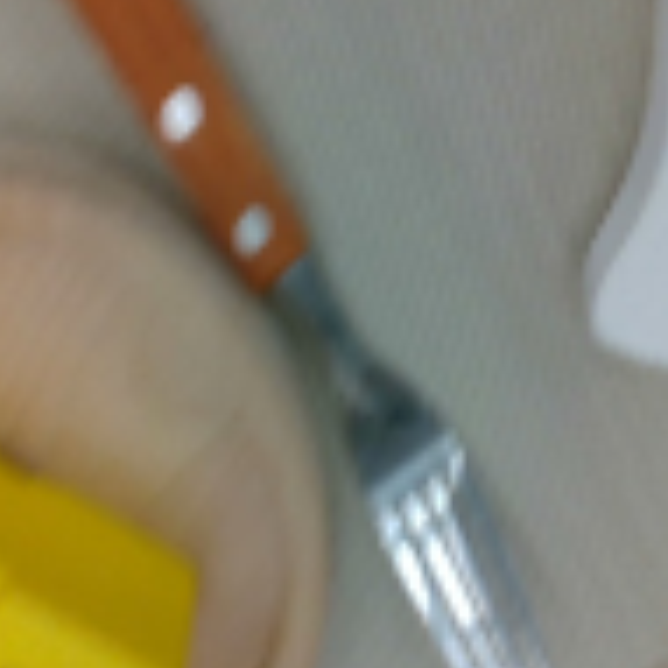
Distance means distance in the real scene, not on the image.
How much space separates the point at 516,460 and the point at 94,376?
10.2 cm

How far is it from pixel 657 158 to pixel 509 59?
0.034 m

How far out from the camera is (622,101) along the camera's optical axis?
0.601 ft

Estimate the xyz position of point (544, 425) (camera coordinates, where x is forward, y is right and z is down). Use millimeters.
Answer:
(209, 51, 17)

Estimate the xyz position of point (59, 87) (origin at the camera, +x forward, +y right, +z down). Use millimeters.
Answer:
(178, -57, -38)

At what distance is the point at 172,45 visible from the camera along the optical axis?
17.0 centimetres

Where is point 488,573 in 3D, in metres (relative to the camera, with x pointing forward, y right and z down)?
(0.214, 0.038, 0.045)

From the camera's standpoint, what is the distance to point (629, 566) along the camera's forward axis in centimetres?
22.0

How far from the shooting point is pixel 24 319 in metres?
0.190

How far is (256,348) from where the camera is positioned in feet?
0.608

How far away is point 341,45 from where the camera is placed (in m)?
0.180

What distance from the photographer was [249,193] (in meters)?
0.181

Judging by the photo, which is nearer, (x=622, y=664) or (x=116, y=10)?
(x=116, y=10)

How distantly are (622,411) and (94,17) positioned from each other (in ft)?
0.444

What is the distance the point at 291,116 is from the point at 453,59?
3.5 cm

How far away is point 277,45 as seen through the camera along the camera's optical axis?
0.180m

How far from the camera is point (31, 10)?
0.571 ft

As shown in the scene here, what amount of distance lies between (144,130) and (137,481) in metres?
0.063

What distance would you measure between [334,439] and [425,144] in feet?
0.190
